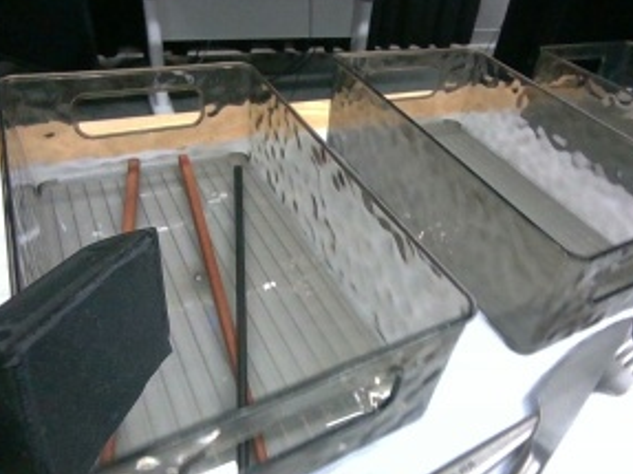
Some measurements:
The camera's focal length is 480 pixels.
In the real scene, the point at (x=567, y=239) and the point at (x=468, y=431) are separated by 194 millimetres, point to point.
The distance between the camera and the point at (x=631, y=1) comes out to 1165 millimetres.
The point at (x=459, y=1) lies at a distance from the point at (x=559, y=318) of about 2516 millimetres.
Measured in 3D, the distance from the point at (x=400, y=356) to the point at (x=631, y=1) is 1425 millimetres.
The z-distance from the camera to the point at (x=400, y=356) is 174 millimetres.
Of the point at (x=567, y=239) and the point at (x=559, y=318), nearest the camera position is the point at (x=559, y=318).
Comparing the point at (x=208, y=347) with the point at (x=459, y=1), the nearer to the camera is the point at (x=208, y=347).
